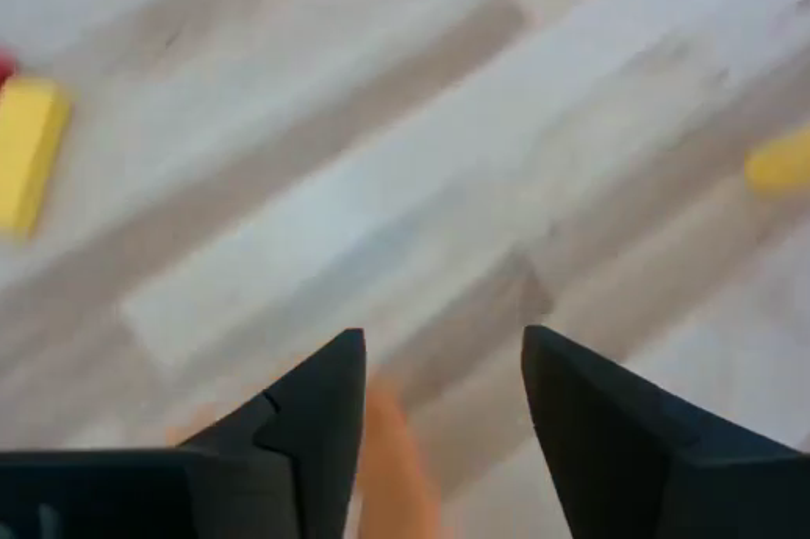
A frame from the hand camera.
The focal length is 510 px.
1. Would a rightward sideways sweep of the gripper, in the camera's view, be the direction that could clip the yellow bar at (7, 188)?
No.
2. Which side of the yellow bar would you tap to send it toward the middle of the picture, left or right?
Left.
